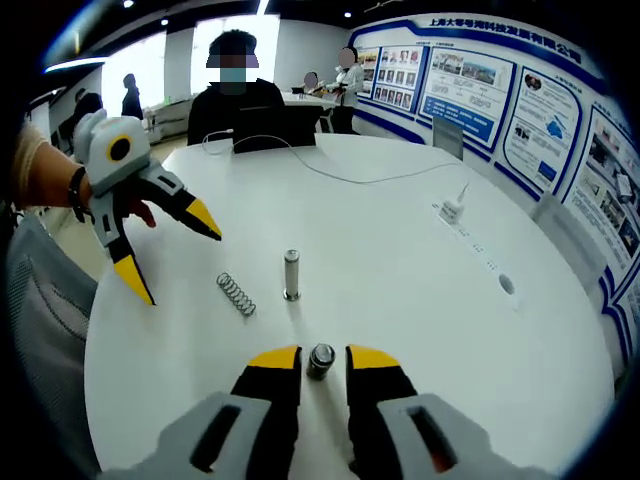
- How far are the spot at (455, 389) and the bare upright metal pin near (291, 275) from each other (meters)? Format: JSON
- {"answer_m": 0.195}
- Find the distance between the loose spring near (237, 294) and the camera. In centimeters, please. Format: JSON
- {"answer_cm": 18.4}
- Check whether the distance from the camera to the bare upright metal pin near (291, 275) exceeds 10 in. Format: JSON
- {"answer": false}
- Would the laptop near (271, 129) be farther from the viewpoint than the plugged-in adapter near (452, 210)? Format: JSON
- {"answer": true}
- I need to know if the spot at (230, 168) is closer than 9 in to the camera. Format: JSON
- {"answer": false}
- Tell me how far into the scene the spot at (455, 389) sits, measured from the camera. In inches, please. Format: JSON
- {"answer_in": 5.5}
